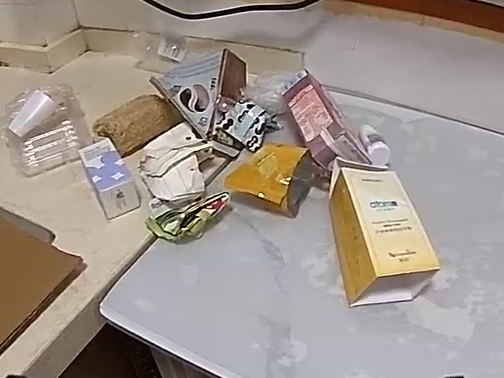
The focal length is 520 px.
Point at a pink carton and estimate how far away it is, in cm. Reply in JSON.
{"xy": [318, 121], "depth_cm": 48.0}
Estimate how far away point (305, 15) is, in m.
0.578
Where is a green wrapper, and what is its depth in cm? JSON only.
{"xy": [187, 219], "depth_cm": 44.9}
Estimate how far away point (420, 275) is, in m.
0.364
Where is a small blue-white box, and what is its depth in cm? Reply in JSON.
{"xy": [111, 179], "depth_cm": 47.5}
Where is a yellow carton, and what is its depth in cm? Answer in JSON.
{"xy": [382, 231], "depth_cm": 38.3}
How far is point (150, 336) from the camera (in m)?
0.388
